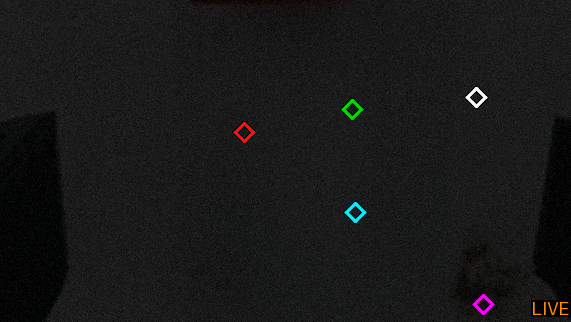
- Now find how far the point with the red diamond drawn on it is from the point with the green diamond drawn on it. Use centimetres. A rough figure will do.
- Roughly 3 centimeters
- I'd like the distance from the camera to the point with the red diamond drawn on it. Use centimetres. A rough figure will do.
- Roughly 17 centimeters
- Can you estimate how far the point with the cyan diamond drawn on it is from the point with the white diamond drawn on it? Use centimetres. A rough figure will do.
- Roughly 4 centimeters
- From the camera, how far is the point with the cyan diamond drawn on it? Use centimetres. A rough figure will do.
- Roughly 18 centimeters
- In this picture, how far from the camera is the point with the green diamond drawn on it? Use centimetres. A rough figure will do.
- Roughly 17 centimeters
